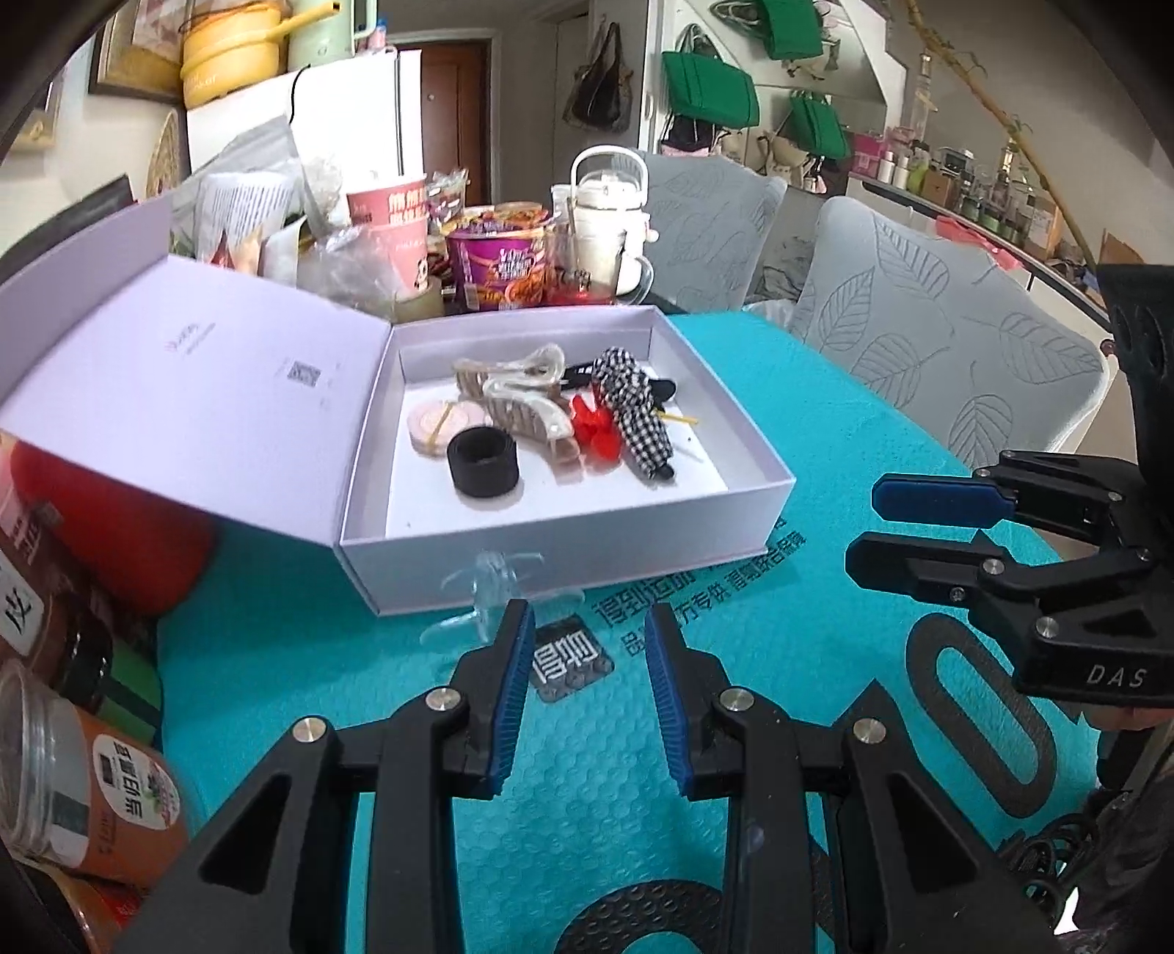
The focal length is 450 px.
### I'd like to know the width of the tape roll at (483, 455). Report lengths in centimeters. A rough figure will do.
4 cm

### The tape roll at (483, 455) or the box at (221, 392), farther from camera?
the tape roll

